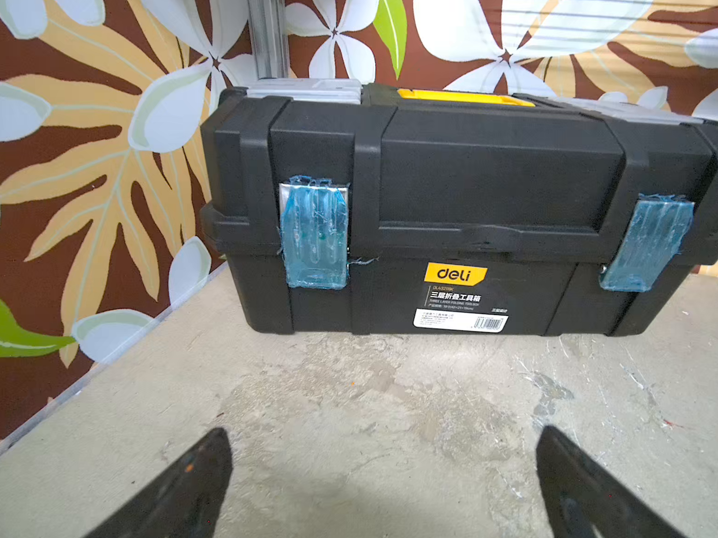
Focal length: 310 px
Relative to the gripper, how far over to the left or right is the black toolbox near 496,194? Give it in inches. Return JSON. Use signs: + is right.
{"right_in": 3.0}
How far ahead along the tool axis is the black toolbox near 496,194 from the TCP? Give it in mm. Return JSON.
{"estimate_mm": 156}
